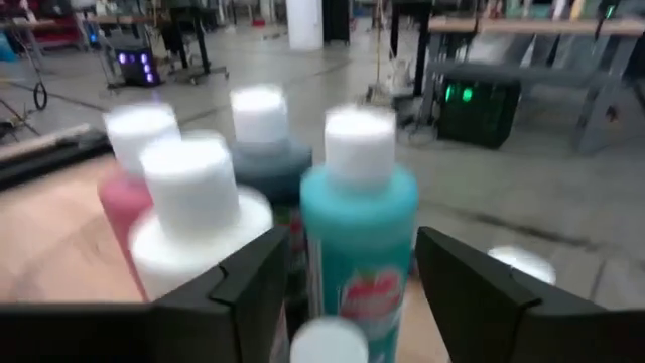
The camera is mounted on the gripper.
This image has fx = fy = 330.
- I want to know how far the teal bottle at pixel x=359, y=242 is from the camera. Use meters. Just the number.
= 0.12
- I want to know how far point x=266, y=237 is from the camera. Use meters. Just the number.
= 0.09
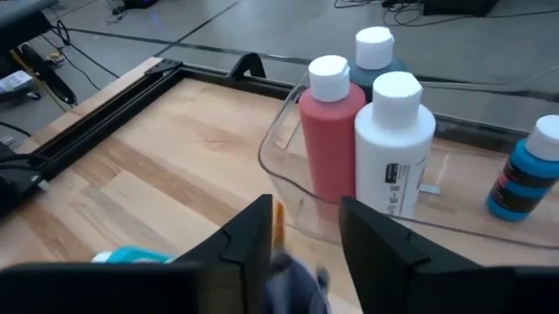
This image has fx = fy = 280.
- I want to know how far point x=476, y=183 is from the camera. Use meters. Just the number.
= 0.29
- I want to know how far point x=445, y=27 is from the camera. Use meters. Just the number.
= 2.16
